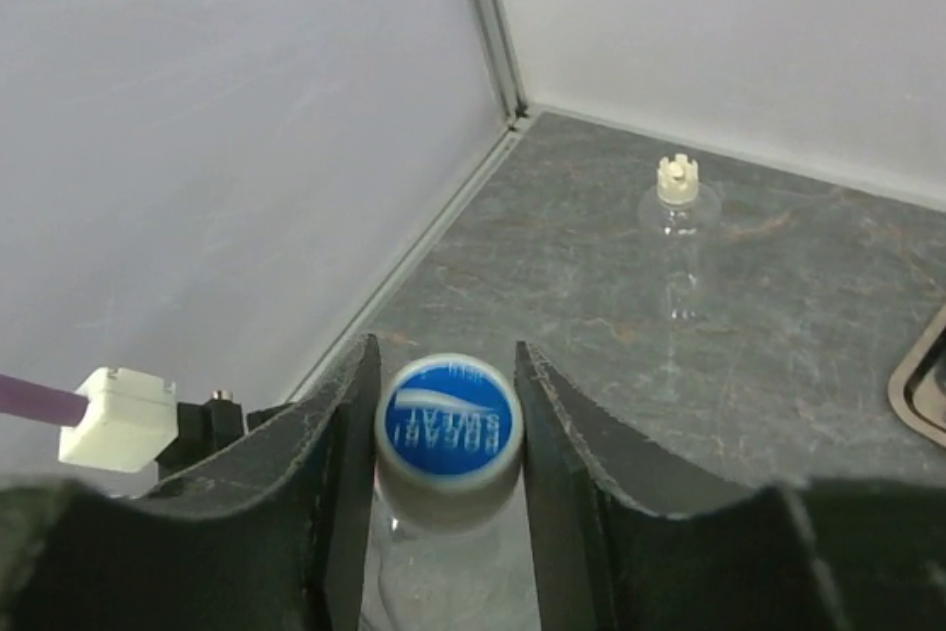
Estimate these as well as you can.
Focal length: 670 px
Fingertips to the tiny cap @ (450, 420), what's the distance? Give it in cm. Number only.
3.0
